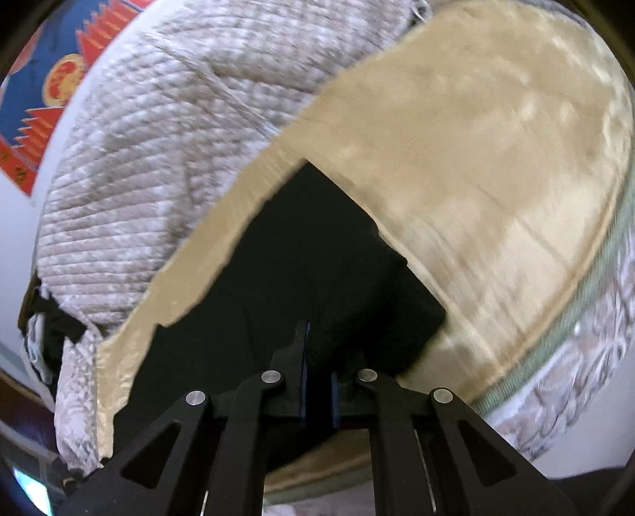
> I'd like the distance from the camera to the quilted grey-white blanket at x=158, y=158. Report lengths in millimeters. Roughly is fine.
The distance between the lens and the quilted grey-white blanket at x=158, y=158 is 379 mm.
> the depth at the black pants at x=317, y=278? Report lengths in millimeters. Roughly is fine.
The black pants at x=317, y=278 lies at roughly 139 mm from the camera.
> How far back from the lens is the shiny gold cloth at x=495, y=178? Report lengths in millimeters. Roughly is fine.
The shiny gold cloth at x=495, y=178 is at a depth of 102 mm.
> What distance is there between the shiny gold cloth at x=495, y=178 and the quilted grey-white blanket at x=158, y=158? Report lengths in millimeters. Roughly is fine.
From the shiny gold cloth at x=495, y=178 to the quilted grey-white blanket at x=158, y=158 it is 526 mm.
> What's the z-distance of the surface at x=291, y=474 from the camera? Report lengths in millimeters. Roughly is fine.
The surface at x=291, y=474 has a depth from the camera of 102 mm.
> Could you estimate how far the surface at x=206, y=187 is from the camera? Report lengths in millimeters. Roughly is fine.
The range from the camera to the surface at x=206, y=187 is 468 mm.
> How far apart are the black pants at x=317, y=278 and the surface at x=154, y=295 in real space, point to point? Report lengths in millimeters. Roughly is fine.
The black pants at x=317, y=278 and the surface at x=154, y=295 are 462 mm apart.
